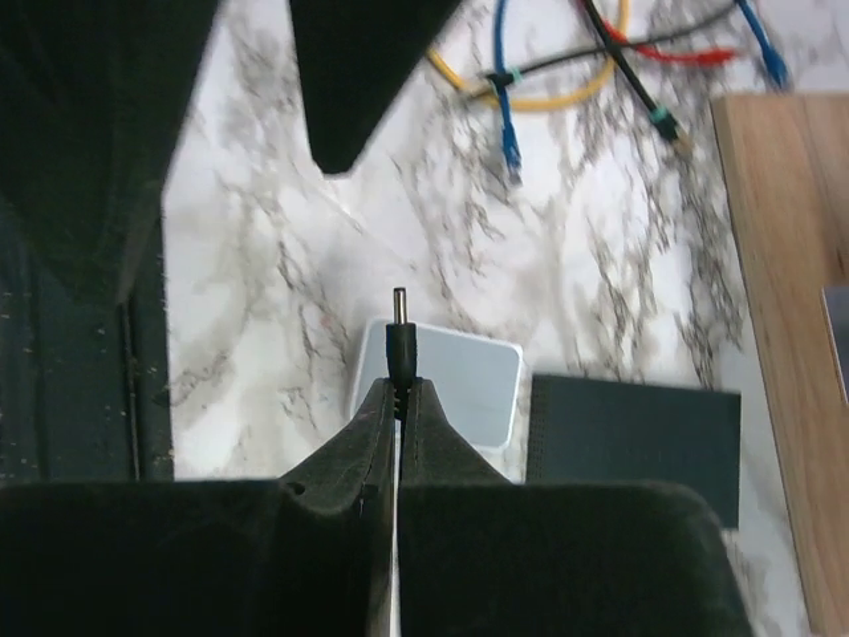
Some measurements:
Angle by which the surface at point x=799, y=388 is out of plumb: 89°
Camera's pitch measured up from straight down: 17°
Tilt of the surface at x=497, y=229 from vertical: 90°
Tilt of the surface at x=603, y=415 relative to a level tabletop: 0°
